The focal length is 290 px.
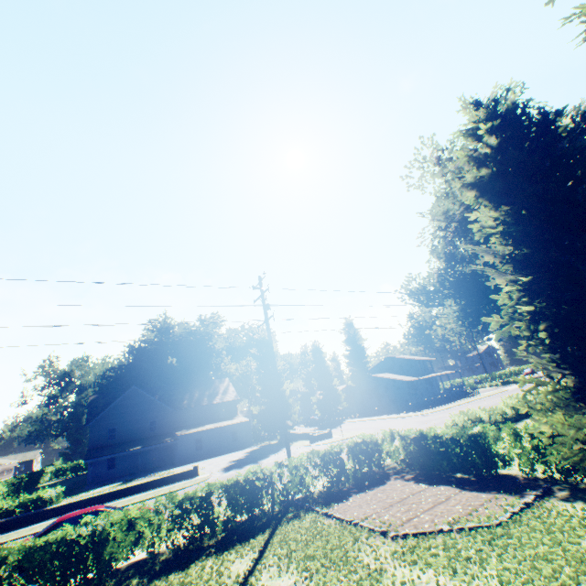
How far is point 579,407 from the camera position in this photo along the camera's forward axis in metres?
6.99

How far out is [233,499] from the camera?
11617 millimetres

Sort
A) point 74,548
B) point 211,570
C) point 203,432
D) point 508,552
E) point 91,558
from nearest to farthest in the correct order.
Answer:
1. point 508,552
2. point 211,570
3. point 74,548
4. point 91,558
5. point 203,432

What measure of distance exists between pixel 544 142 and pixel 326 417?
61388 millimetres

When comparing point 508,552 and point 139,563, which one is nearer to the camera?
point 508,552

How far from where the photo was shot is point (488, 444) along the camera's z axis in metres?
11.2

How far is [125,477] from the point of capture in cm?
3534

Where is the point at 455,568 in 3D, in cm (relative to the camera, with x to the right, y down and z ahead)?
(361, 611, 650)

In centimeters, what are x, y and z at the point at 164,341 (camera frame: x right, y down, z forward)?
(-2729, 1039, 6216)

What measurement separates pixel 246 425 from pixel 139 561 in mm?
34594

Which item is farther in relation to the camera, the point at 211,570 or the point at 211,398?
the point at 211,398

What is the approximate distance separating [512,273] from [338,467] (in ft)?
37.4

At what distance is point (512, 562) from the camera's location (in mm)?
6324

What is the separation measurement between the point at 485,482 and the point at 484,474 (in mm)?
938

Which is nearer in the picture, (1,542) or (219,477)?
(1,542)

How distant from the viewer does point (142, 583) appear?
28.7 feet

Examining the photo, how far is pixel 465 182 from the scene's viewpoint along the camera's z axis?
32.5 ft

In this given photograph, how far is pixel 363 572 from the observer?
706 cm

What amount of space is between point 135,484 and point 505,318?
1085 inches

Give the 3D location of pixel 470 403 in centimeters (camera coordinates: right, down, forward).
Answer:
(2345, 1460, 3878)

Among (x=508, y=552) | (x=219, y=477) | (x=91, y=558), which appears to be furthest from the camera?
(x=219, y=477)

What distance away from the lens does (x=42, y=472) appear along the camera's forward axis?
161 ft

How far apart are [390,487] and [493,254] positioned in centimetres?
1051
